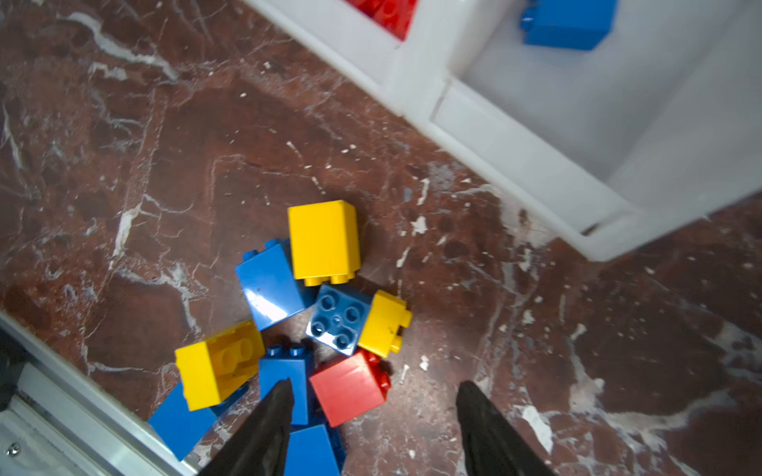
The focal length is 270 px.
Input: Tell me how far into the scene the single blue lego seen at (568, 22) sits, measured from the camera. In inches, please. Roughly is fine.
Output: The depth is 5 in.
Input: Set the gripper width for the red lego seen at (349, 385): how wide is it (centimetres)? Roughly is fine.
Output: Somewhere near 4 cm.
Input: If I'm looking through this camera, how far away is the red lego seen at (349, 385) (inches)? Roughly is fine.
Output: The red lego seen at (349, 385) sits about 6 in away.
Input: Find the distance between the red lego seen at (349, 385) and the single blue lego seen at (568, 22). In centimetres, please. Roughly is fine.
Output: Estimated: 22 cm.
